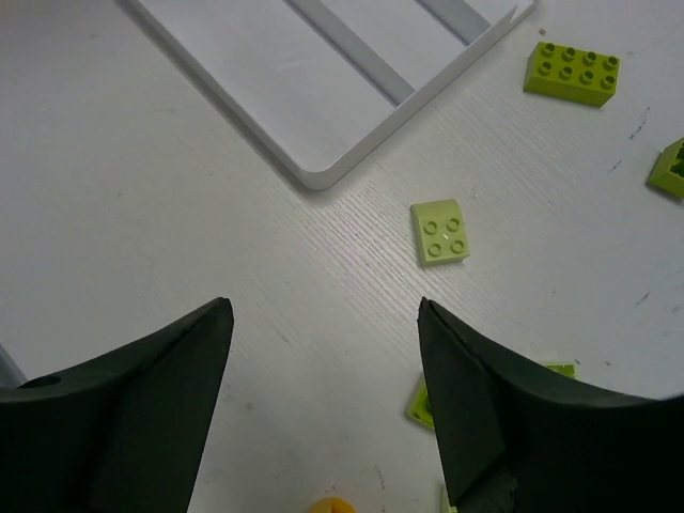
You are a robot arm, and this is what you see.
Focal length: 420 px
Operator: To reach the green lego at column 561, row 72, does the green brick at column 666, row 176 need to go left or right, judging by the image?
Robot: Left
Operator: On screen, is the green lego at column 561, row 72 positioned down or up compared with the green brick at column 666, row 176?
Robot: Up
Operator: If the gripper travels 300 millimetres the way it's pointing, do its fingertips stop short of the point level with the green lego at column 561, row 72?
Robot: No
